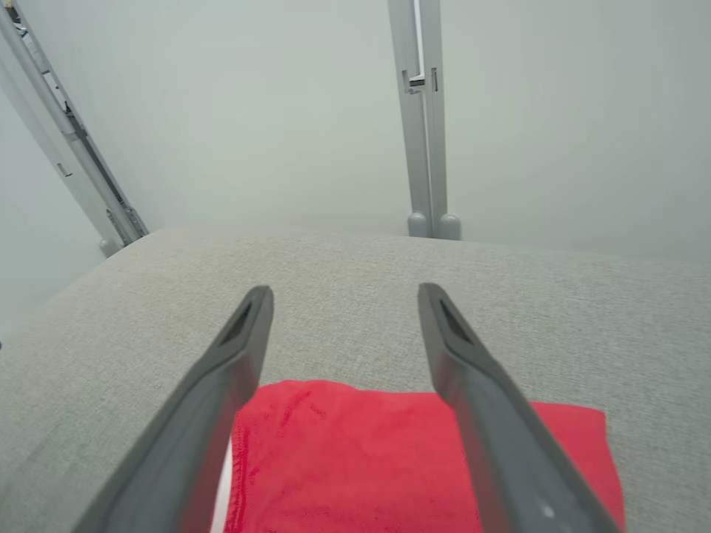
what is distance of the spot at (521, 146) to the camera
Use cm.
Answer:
60.2 centimetres.
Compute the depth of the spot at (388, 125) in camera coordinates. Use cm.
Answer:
67.2 centimetres.
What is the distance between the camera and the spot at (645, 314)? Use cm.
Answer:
30.3 centimetres.
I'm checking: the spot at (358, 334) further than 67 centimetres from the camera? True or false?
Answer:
False.
